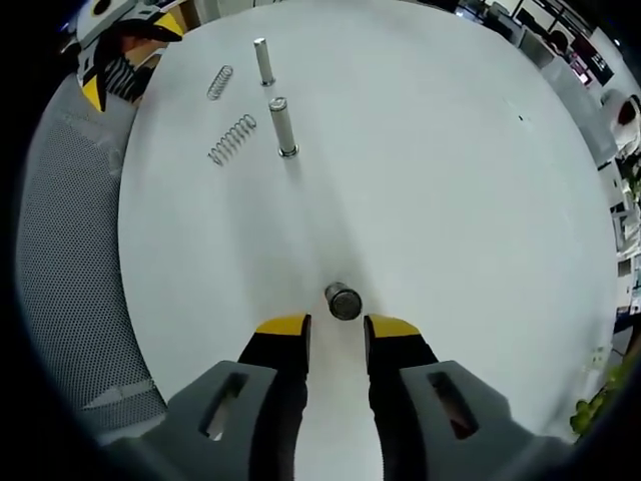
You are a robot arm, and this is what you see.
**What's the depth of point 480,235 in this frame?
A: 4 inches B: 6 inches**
B

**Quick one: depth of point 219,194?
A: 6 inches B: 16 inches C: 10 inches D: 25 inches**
A

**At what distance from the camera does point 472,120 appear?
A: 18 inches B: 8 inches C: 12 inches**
B

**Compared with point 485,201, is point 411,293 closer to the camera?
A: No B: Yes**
B

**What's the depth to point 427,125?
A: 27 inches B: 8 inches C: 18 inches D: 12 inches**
B

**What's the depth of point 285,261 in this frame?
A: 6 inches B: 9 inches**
A

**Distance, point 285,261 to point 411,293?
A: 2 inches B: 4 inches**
B

